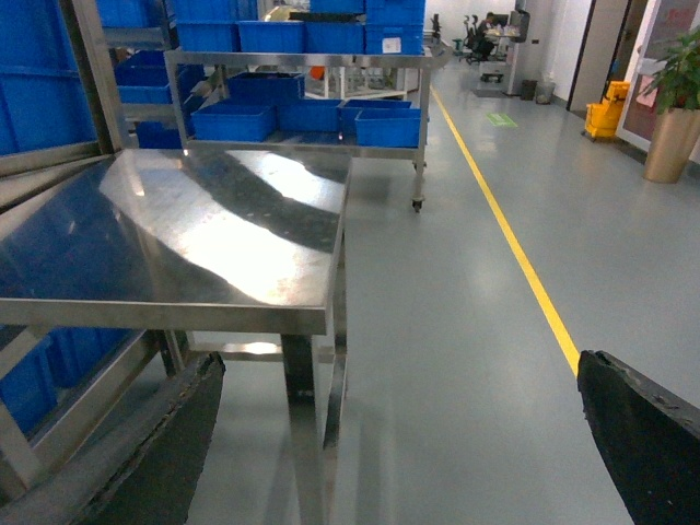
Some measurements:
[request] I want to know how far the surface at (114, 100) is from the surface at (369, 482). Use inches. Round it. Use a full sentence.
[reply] In the real scene, the surface at (114, 100) and the surface at (369, 482) are separated by 44 in, point to point.
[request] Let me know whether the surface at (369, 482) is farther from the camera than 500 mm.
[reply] yes
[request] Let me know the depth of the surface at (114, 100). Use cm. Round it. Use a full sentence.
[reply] The surface at (114, 100) appears at a camera distance of 98 cm.
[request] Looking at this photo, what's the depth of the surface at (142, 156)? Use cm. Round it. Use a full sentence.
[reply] Looking through the camera, the surface at (142, 156) is about 100 cm away.
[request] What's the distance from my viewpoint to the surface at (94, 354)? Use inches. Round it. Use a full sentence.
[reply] The camera sees the surface at (94, 354) at a depth of 45 in.
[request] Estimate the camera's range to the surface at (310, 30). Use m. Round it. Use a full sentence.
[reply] In this image, the depth of the surface at (310, 30) is roughly 2.45 m.
